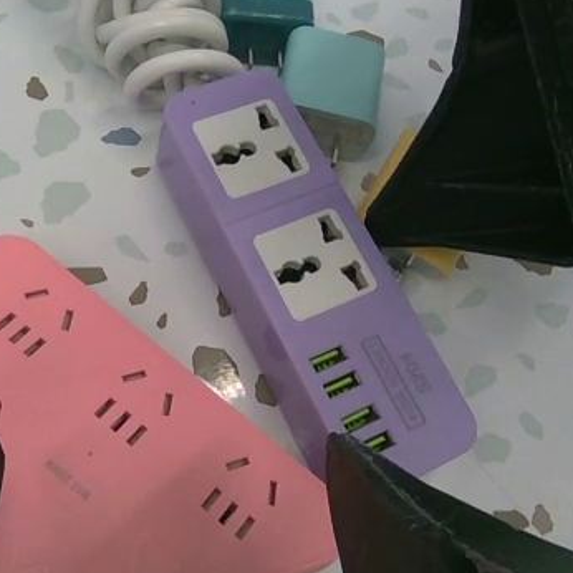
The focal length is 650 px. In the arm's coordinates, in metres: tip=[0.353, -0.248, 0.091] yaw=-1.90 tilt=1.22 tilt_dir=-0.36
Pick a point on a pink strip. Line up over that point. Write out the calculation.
Pink strip: at (105, 482)
Going straight down, the gripper lands at: (156, 478)
Error right in the picture: about -0.015 m
Error up in the picture: about -0.001 m
Picture right, in the arm's axes = (cos(yaw), sin(yaw)) = (cos(-1.90), sin(-1.90)) = (-0.323, -0.946)
Picture up, in the arm's axes = (-sin(yaw), cos(yaw)) = (0.946, -0.323)
Move = error right * picture right + error up * picture up = -0.015 * (-0.323, -0.946) + (-0.001) * (0.946, -0.323) = (0.004, 0.015) m
Goal = tip + move = (0.353, -0.248) + (0.004, 0.015) = (0.357, -0.233) m
Length of the move = sqrt(0.004^2 + 0.015^2) = 0.016 m
Already lined up (within 0.02 m)? 0.016 < 0.02, so yes
